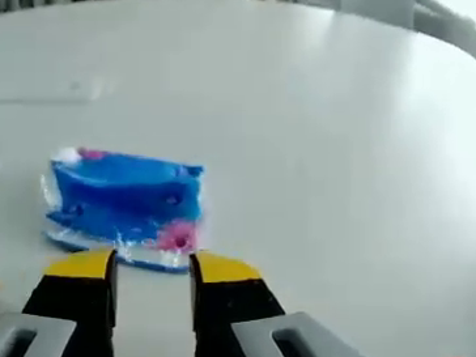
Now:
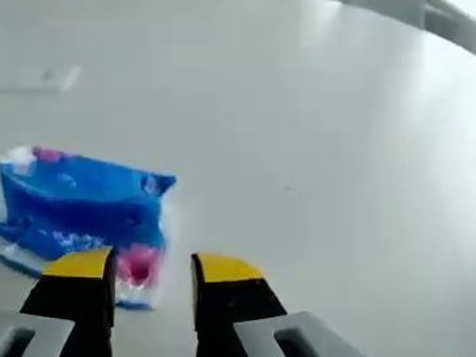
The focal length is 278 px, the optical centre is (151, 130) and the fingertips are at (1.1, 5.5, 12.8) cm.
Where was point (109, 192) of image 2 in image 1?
[152, 178]
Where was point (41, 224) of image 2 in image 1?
[93, 209]
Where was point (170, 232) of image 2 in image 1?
[206, 207]
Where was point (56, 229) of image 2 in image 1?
[107, 212]
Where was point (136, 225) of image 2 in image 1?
[177, 204]
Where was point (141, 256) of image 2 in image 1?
[182, 228]
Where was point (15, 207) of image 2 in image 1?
[68, 197]
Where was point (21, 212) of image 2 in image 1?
[74, 201]
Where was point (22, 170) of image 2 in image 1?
[72, 166]
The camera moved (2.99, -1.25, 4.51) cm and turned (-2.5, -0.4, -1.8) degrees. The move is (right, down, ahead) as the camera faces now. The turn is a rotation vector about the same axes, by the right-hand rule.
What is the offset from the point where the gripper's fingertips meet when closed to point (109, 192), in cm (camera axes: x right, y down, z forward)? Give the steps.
In image 1: (152, 178)
Lens distortion: small
Corrected for the turn = (152, 178) rotated by (2.5, 0.4, 1.8) degrees = (153, 166)
Shift in x = 153 - 109 = 44 px
Pixels from centre = 153 - 151 = 2 px
Depth = (focal length * move right - pixels from centre * move ahead) / shift = (278 * 2.99 - 2 * 4.51) / 44 = (831.22 - 9.02) / 44 = 822.2 / 44 = 18.7 cm
Right of the camera = (x - centre x) * depth / focal length = (109 - 151) * 18.7 / 278 = -2.8 cm
Down from the camera = (y - centre y) * depth / focal length = (192 - 130) * 18.7 / 278 = 4.2 cm
From the fingertips = (right, down, depth) - fingertips = (-2.8, 4.2, 18.7) - (1.1, 5.5, 12.8) = (-3.9, -1.3, 5.9) cm
Is that point where the fingertips would close? no
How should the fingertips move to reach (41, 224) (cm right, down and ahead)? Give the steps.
In image 1: (93, 209)
Lens distortion: too large to triangulate
Depth ≈ 18.1 cm
Right of the camera ≈ -8.0 cm
Down from the camera ≈ 6.8 cm
From the fingertips = (right, down, depth) - fingertips = (-8.0, 6.8, 18.1) - (1.1, 5.5, 12.8) = (-9.1, 1.3, 5.3) cm
Is that point where the fingertips would close? no
